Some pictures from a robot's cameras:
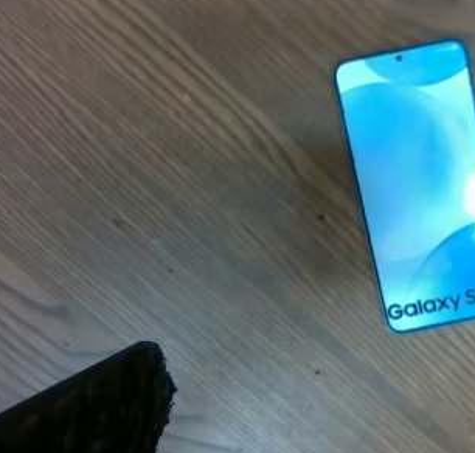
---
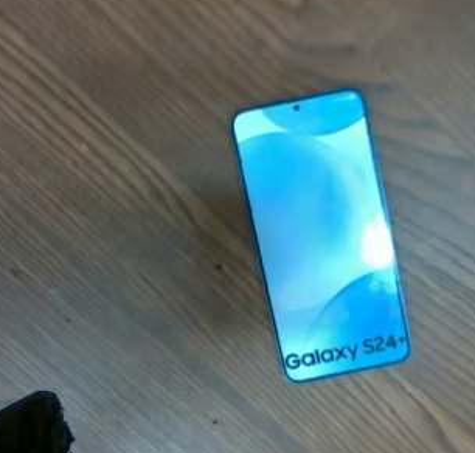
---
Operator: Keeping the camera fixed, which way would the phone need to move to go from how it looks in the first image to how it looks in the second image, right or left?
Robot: Left
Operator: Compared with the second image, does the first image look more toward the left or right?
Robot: Left
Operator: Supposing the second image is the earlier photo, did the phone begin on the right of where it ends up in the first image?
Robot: No
